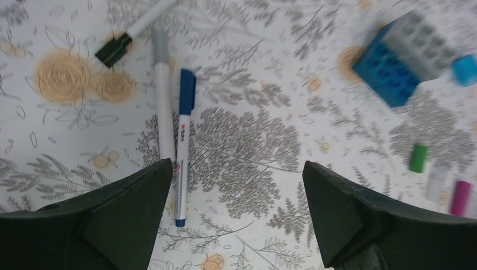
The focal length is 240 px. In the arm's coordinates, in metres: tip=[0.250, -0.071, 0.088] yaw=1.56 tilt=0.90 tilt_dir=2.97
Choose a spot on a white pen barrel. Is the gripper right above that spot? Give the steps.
White pen barrel: pixel (184, 118)
Going straight down, the gripper lands at: (219, 158)
Offset right in the image ≈ -0.032 m
Offset up in the image ≈ 0.038 m
Image right, in the arm's axes = (cos(yaw), sin(yaw)) = (cos(1.56), sin(1.56)) = (0.011, 1.000)
Image up, in the arm's axes = (-sin(yaw), cos(yaw)) = (-1.000, 0.011)
Move = offset right × image right + offset up × image up = -0.032 × (0.011, 1.000) + 0.038 × (-1.000, 0.011) = (-0.038, -0.032) m
New position = tip + move = (0.250, -0.071) + (-0.038, -0.032) = (0.212, -0.103) m
Length of the move = √((-0.038)² + (-0.032)²) = 0.050 m
Lined up (within 0.02 m)? 0.050 ≥ 0.02, so no
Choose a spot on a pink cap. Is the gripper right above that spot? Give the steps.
Pink cap: pixel (462, 190)
Going straight down, the gripper lands at: (219, 158)
Offset right in the image ≈ 0.278 m
Offset up in the image ≈ -0.040 m
Image right, in the arm's axes = (cos(yaw), sin(yaw)) = (cos(1.56), sin(1.56)) = (0.011, 1.000)
Image up, in the arm's axes = (-sin(yaw), cos(yaw)) = (-1.000, 0.011)
Move = offset right × image right + offset up × image up = 0.278 × (0.011, 1.000) + (-0.040) × (-1.000, 0.011) = (0.043, 0.278) m
New position = tip + move = (0.250, -0.071) + (0.043, 0.278) = (0.293, 0.207) m
Length of the move = √(0.043² + 0.278²) = 0.281 m
Lined up (within 0.02 m)? 0.281 ≥ 0.02, so no
